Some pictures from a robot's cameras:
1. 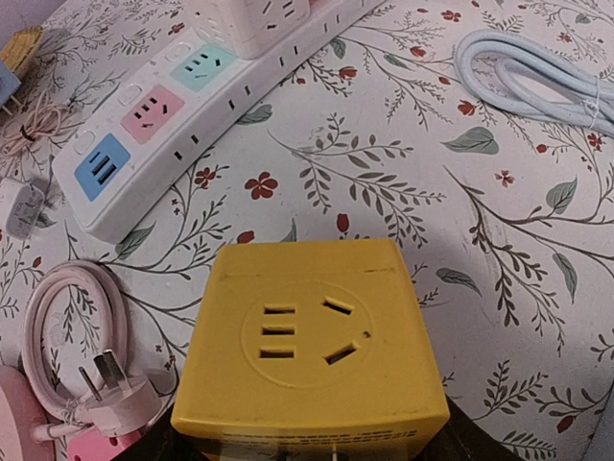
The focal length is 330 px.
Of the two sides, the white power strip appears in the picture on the left.
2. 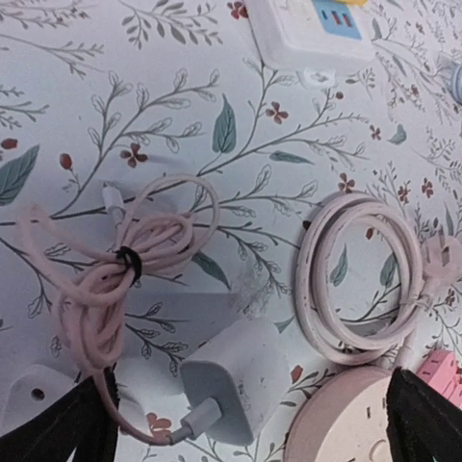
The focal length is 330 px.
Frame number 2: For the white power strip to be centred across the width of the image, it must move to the left.
